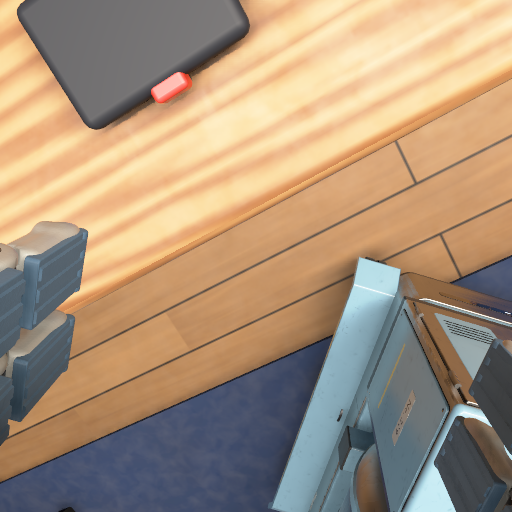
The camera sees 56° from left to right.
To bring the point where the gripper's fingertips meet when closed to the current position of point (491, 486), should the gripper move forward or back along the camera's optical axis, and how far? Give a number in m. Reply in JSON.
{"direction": "back", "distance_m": 0.022}

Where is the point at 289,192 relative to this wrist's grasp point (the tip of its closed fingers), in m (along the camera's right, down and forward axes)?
(0.020, -0.077, 0.211)

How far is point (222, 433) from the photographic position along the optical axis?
1.337m

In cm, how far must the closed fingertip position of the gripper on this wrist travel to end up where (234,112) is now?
23.4

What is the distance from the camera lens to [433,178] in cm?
107.5

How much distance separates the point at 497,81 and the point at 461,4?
0.181 ft

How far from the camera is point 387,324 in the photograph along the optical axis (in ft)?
3.242

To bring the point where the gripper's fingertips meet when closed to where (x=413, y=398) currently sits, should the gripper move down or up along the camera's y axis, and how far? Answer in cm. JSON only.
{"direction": "down", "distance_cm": 17.6}

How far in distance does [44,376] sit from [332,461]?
3.566 feet

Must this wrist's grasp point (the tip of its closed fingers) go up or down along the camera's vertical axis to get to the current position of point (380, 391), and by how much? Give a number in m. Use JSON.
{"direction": "down", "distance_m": 0.210}

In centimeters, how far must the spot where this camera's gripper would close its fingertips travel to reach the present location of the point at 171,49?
23.1

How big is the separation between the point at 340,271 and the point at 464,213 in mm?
308

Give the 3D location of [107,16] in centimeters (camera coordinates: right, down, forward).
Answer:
(-9.3, -15.0, 30.2)

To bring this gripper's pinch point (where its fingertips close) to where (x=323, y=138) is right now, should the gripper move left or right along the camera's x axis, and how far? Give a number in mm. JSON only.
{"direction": "right", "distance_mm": 43}

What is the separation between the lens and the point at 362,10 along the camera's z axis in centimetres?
31.2

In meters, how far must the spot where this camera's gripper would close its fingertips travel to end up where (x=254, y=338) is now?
1.118

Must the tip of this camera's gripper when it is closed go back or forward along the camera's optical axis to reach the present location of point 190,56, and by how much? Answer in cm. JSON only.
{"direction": "forward", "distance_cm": 15.7}

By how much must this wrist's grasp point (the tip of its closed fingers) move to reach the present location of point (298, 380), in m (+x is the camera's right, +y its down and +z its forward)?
(0.106, 0.295, 1.111)

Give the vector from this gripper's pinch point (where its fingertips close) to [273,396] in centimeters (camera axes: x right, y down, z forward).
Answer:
(4.2, 34.4, 113.5)

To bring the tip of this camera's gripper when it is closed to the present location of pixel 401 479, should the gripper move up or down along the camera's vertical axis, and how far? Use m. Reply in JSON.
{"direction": "down", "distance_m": 0.274}
